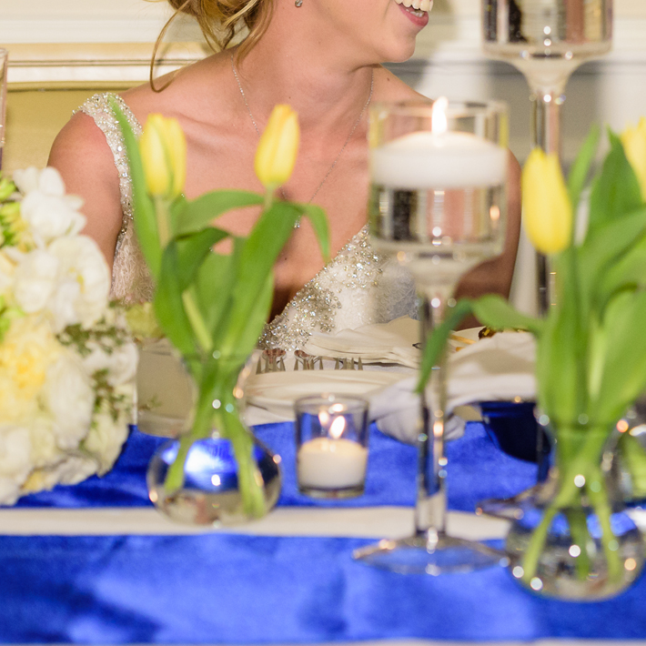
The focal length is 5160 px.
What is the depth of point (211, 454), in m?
3.168
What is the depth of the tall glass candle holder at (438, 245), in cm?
306.4
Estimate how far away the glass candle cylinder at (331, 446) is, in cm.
321.3
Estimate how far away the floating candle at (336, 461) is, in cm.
321.2
